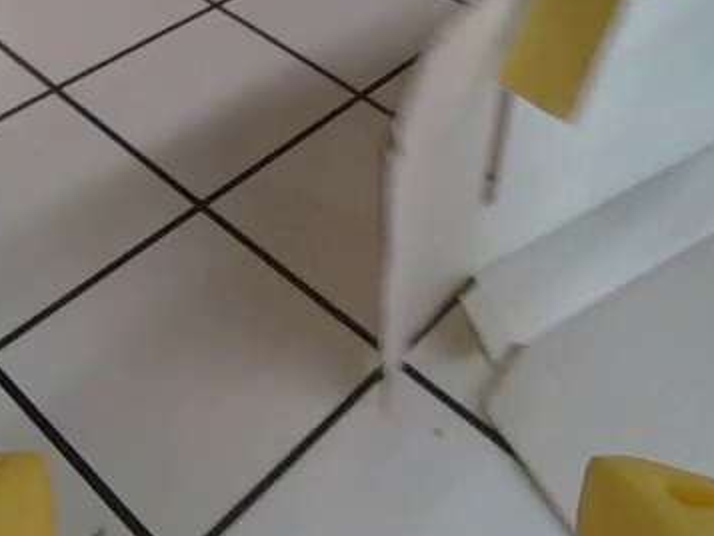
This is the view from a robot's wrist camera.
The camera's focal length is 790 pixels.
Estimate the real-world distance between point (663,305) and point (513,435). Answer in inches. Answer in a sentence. They're about 3.4 in apart.
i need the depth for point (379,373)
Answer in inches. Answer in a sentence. It's 10.9 in away.
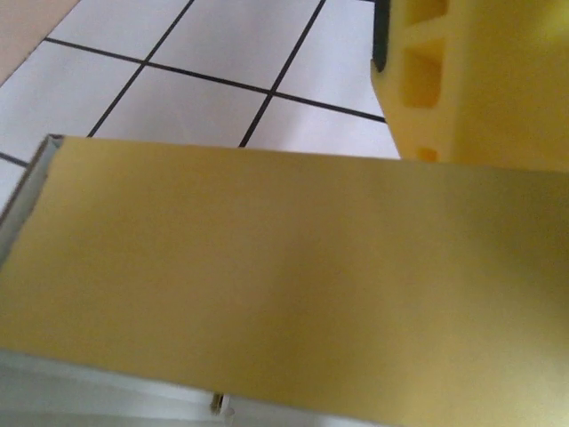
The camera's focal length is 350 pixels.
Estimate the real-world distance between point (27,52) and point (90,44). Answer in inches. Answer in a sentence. They're about 2.0 in apart.
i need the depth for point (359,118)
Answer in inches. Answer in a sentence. It's 8.0 in away.
